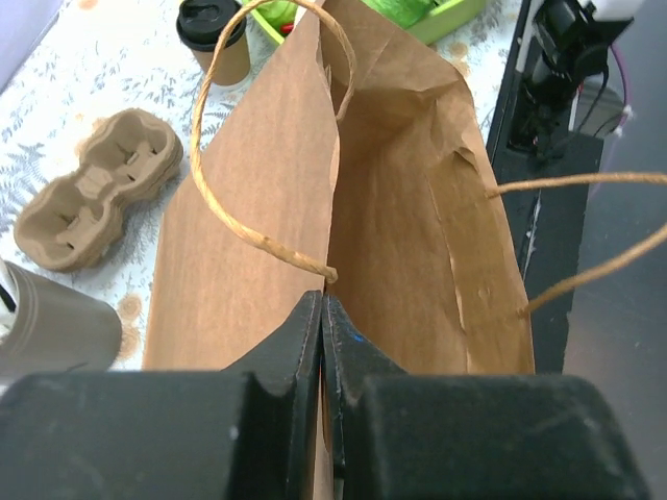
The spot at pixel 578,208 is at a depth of 491 mm.
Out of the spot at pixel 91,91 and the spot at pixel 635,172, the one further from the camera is the spot at pixel 91,91.
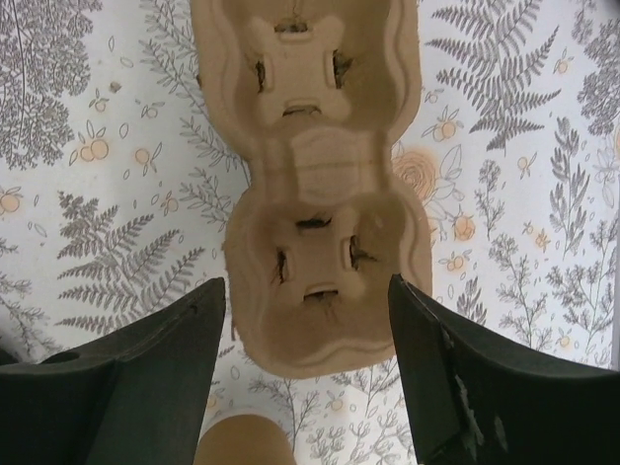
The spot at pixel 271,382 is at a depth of 277 mm.
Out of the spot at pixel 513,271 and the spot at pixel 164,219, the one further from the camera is the spot at pixel 513,271.
